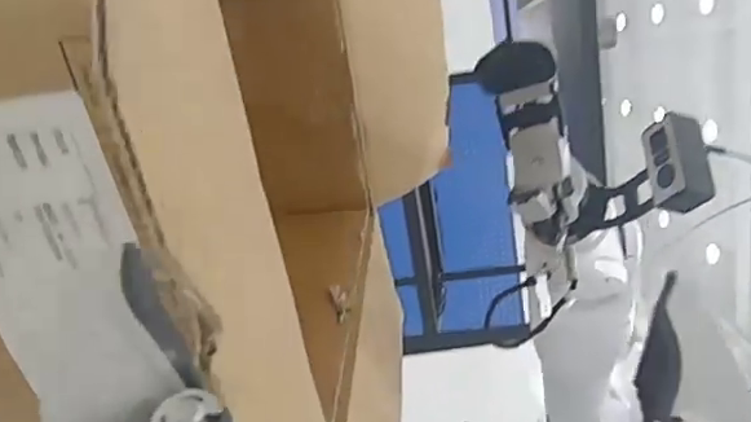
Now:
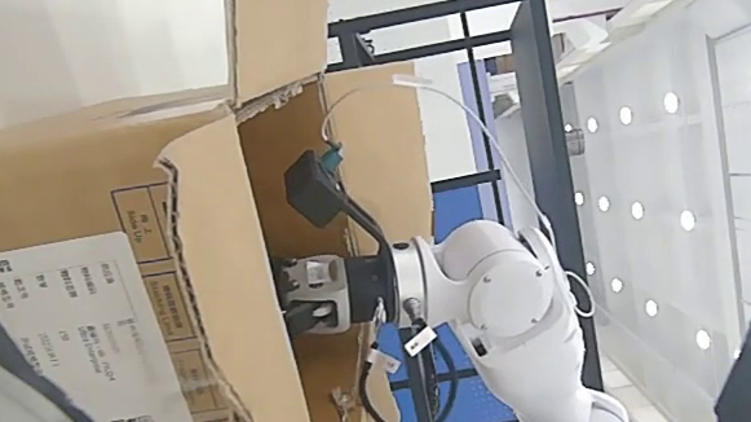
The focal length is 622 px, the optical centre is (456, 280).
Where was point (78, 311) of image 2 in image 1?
[30, 186]
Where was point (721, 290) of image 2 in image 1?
[737, 205]
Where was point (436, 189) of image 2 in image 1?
[453, 81]
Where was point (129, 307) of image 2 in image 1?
[89, 183]
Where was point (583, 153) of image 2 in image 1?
[612, 48]
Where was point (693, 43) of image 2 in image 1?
out of view
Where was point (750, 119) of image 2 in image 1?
out of view
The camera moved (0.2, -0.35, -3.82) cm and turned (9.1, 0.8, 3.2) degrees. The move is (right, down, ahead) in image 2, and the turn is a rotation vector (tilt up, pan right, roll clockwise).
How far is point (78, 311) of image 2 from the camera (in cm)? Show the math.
Same point in image 1: (30, 186)
Lens distortion: too large to triangulate
Depth ≈ 25.8 cm
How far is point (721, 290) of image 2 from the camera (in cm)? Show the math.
Same point in image 1: (737, 205)
Lens distortion: small
Without the rotation = (737, 205) rotated by (-9.1, -0.8, -3.2) degrees = (722, 289)
Parallax in x = 722 - 721 = 1 px, too small to triangulate
Depth ≈ 616.8 cm
